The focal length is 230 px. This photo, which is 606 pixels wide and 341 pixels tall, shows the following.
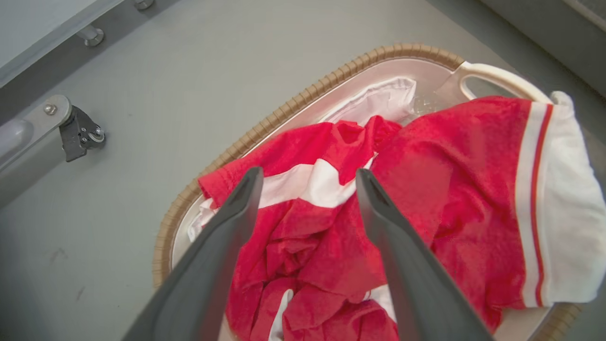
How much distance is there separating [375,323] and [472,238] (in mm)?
99

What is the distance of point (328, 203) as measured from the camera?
170 millimetres

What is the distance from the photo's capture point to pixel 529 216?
0.17 meters

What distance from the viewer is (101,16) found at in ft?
1.35

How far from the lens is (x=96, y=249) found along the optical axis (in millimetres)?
307

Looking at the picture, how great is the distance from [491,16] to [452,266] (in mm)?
436

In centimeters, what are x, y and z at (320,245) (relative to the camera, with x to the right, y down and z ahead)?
(1.3, 6.6, 18.0)

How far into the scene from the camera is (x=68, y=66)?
38.7 cm

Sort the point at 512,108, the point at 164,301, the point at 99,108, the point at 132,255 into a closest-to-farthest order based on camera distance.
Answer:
the point at 164,301 → the point at 512,108 → the point at 132,255 → the point at 99,108

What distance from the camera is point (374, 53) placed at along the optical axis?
0.629 feet

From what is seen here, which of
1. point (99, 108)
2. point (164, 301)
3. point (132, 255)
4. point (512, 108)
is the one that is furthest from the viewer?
point (99, 108)

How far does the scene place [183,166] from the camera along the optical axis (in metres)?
0.33

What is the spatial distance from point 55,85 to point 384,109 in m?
0.55

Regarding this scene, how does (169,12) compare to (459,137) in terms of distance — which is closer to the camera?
(459,137)

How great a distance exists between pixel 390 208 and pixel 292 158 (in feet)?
0.42

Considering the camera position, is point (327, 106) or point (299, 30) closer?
point (327, 106)

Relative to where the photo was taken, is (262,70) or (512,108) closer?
(512,108)

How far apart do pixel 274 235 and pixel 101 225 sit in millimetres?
298

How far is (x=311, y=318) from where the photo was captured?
0.532 feet

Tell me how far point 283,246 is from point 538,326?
18.3cm

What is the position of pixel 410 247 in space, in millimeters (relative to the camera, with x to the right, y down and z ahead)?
(30, 25, 66)

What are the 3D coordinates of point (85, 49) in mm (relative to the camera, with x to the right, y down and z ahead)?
(-398, -203, 394)

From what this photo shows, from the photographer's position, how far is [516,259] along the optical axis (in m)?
0.17
